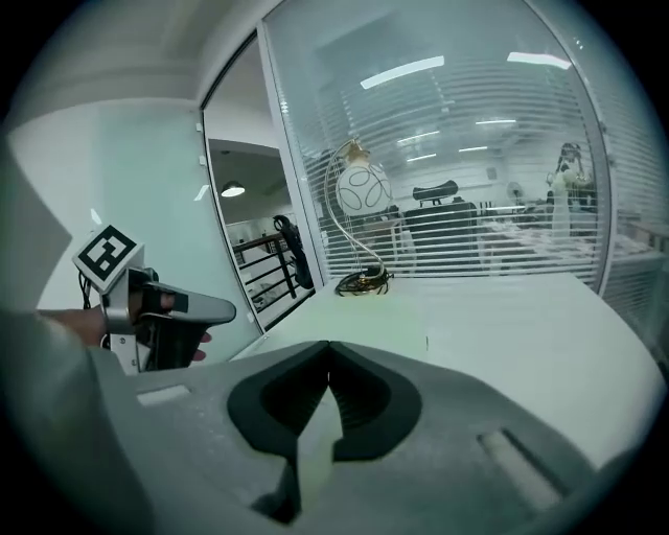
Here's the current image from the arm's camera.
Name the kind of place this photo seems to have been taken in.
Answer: An office
For the point at x=420, y=253 and the point at x=221, y=245, which is farther from the camera?
Answer: The point at x=221, y=245 is more distant.
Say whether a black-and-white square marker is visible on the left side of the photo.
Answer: Yes, it is.
Which is closest to the camera between the point at x=211, y=265 and the point at x=299, y=276?
Answer: The point at x=211, y=265 is closer to the camera.
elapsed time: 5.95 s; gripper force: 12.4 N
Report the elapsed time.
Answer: 5.95 s
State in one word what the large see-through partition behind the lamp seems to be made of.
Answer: Glass
Report the depth value at the point at x=246, y=198.
Answer: The point at x=246, y=198 sits about 266.1 centimeters away.
Which is farther from the spot the photo was taken from, the spot near x=382, y=317 or the point at x=440, y=278?
Answer: Farther: the point at x=440, y=278
